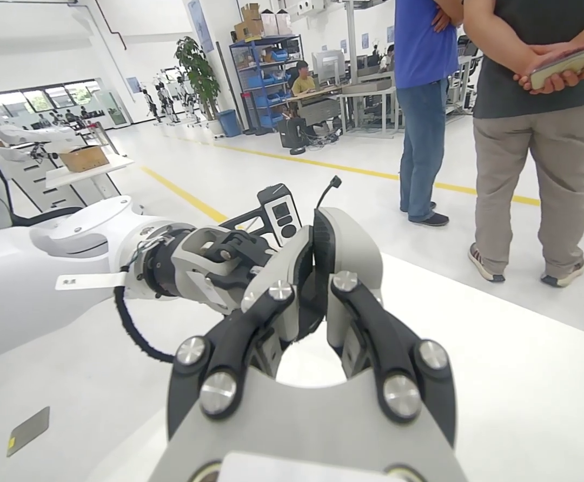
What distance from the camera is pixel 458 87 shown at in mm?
3347

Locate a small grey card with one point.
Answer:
[28,430]

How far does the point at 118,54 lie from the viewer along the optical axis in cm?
552.5

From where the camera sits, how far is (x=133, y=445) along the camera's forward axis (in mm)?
367

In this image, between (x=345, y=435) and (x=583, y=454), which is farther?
(x=583, y=454)

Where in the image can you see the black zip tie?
(332, 183)

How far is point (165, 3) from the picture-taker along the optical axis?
5.36 m

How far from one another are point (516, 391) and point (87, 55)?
8.24m

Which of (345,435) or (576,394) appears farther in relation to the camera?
(576,394)

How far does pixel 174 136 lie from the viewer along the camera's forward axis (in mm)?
5991

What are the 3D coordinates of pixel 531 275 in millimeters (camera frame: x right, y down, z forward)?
(1237, 174, 1153)

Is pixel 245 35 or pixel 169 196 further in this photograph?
pixel 245 35

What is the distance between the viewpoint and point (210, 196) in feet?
9.51

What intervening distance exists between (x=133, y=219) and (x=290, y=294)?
224 mm

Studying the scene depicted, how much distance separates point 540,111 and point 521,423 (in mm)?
982

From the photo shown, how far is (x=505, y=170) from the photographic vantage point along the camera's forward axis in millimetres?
916

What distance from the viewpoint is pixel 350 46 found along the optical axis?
3.45m

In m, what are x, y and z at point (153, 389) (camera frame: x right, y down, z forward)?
(-0.631, 0.680, 1.236)

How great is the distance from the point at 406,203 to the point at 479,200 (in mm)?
706
